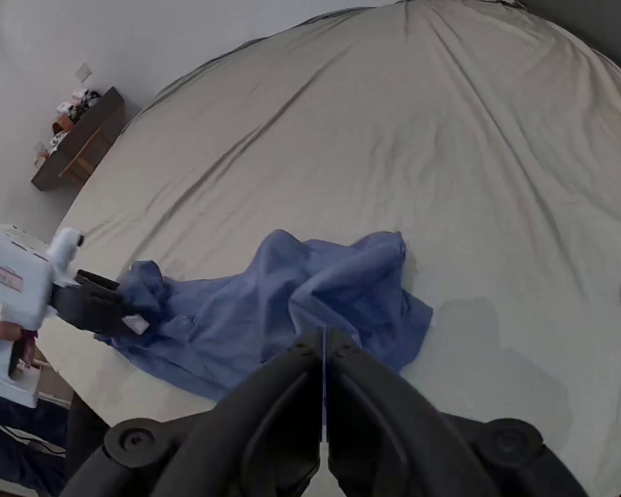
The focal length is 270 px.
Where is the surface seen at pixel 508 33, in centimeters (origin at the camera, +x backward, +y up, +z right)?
(-38.6, 51.8, 49.0)

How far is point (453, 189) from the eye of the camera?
0.861 ft

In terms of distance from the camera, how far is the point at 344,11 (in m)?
0.867

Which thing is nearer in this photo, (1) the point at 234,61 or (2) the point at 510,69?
(2) the point at 510,69

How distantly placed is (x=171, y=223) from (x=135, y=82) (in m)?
1.564

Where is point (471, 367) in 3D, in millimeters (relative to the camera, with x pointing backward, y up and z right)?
(-177, -99, 127)

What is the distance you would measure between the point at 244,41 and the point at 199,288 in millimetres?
1325

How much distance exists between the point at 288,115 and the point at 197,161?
0.216m

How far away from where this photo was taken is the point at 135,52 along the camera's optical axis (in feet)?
3.508

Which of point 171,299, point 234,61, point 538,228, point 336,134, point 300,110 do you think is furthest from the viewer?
point 234,61

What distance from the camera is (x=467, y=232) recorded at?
0.233m

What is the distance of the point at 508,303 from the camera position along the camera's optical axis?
0.612ft

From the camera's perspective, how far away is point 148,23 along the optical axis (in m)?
0.918

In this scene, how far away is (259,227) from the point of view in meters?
0.344

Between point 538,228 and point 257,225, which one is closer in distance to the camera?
point 538,228

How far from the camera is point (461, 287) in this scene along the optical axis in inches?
8.35

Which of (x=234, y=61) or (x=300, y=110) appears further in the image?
(x=234, y=61)

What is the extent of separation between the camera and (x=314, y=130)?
41.6 centimetres

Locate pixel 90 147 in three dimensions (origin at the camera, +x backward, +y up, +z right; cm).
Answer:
(-121.9, 57.6, -137.6)

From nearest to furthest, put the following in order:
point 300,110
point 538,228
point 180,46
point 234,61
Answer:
1. point 538,228
2. point 300,110
3. point 234,61
4. point 180,46

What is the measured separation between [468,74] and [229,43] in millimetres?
1242

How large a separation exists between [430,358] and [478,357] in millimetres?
41

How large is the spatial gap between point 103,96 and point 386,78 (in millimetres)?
1833
